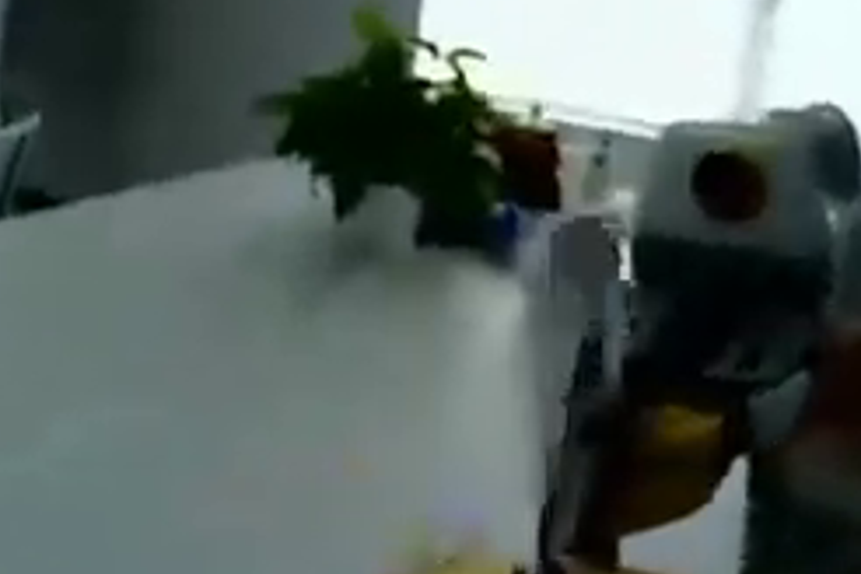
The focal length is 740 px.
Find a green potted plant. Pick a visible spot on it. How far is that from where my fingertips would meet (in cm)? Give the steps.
Where the fingertips would meet: pixel (490, 530), depth ~ 12.4 cm
Green potted plant: pixel (383, 120), depth ~ 110.4 cm
Ahead = object depth - fingertip depth = 110.4 - 12.4 = 98.0 cm
Right of the fingertips ~ -18.2 cm
Down from the fingertips ~ -23.8 cm
Total distance = sqrt(ahead**2 + right**2 + down**2) = sqrt(98.0**2 + (-18.2)**2 + (-23.8)**2) = 102.5 cm
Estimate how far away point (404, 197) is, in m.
1.19
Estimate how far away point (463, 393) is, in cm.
78.1
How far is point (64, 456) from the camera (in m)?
0.53
